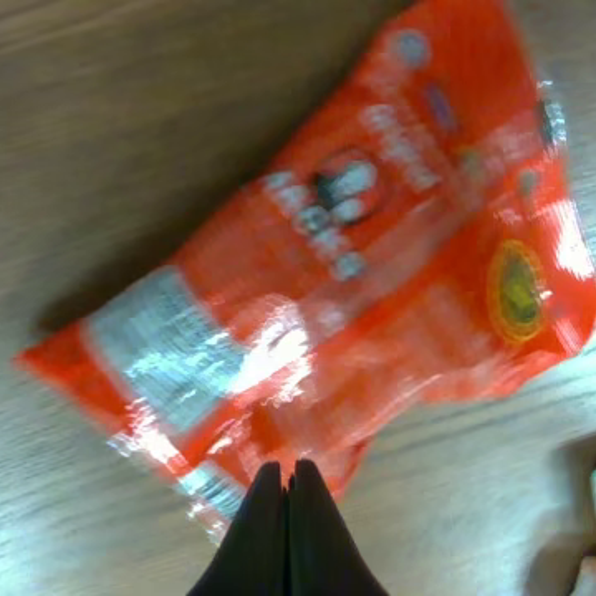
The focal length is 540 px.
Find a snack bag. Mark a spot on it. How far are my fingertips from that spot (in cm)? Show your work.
Where the fingertips would meet: pixel (287, 489), depth ≈ 9.5 cm
Snack bag: pixel (381, 287), depth ≈ 14.5 cm
Ahead = object depth - fingertip depth = 14.5 - 9.5 = 5.0 cm
Right of the fingertips ≈ 2.5 cm
Down from the fingertips ≈ -3.7 cm
Distance = √(ahead² + right² + down²) = √(5.0² + 2.5² + (-3.7)²) = 6.7 cm
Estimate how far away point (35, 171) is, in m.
0.149
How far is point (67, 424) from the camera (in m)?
0.179
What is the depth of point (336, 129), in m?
0.136
